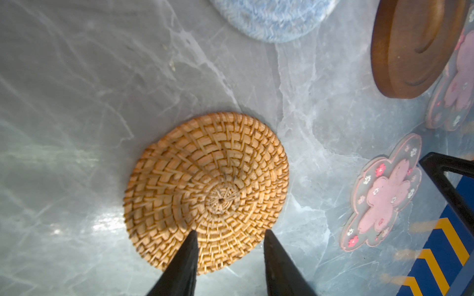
> For a two-finger grasp, how wide is the rattan coaster at 205,179? Roughly is fine.
It measures about 11 cm.
> Camera distance of the rattan coaster at 205,179? Roughly is fine.
About 10 cm from the camera.
